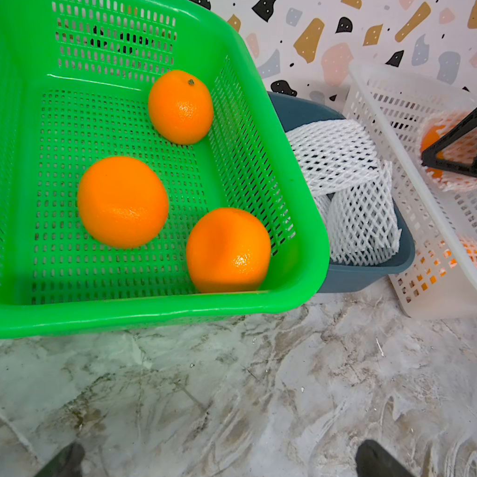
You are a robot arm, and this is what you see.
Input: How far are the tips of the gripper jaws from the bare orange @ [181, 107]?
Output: Something like 13.0 inches.
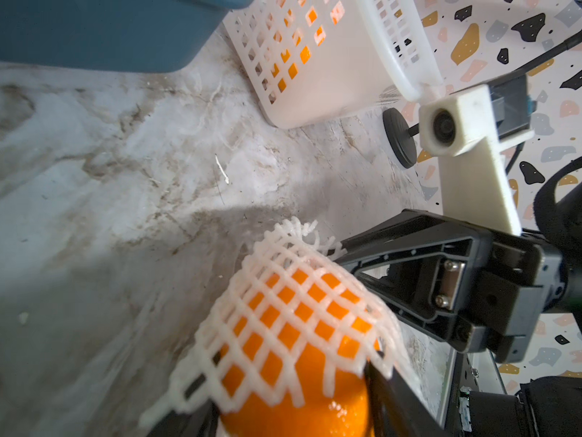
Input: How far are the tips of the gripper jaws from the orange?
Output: Something like 1.0 inches.
